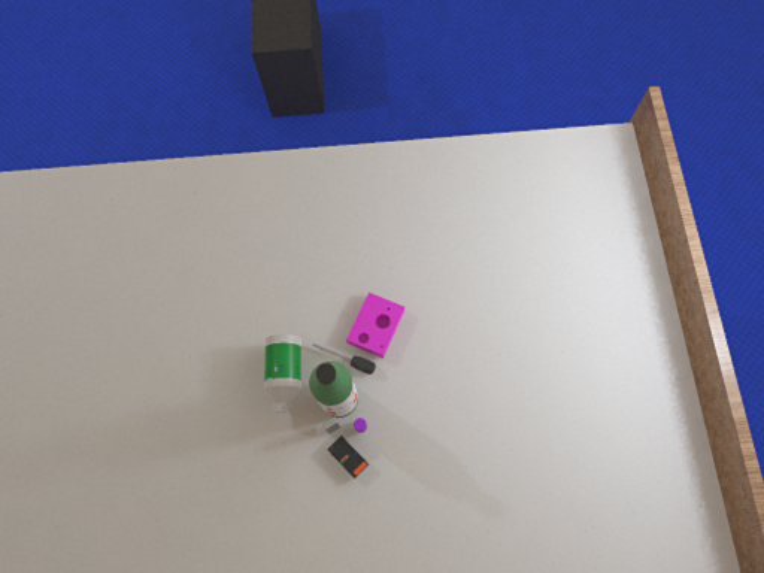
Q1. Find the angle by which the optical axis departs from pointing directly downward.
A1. ~20°

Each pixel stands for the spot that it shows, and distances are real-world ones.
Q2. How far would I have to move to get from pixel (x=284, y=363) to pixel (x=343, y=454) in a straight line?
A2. ~19 centimeters

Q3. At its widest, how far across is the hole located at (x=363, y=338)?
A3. ~2 centimeters

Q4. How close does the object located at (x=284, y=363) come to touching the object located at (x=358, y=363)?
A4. ~2 centimeters

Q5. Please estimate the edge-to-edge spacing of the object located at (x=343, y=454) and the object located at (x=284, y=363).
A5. ~9 centimeters

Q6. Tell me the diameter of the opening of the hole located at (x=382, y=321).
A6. ~3 centimeters

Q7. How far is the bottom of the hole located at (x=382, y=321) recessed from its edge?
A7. ~2 centimeters

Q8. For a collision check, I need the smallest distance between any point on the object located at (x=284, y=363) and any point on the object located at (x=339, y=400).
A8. ~3 centimeters

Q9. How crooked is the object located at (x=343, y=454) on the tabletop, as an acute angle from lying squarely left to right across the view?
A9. ~45°

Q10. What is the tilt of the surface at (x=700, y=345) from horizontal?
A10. ~90°

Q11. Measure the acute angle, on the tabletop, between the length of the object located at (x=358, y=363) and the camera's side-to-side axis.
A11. ~23°

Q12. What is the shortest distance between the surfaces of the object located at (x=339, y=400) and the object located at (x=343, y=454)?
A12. ~3 centimeters

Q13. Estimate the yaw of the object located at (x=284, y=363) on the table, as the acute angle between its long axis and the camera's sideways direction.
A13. ~88°

